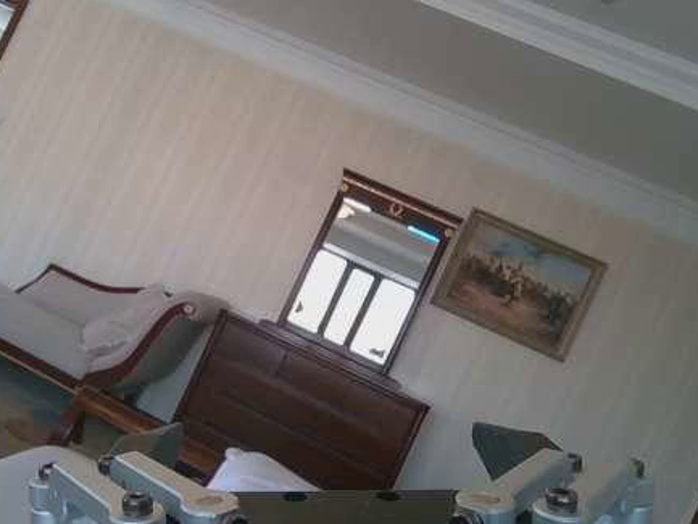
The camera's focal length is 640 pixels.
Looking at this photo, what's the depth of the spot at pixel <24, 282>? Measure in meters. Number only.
3.75
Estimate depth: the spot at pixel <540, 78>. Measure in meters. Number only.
3.06
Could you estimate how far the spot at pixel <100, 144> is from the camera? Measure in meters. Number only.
3.85
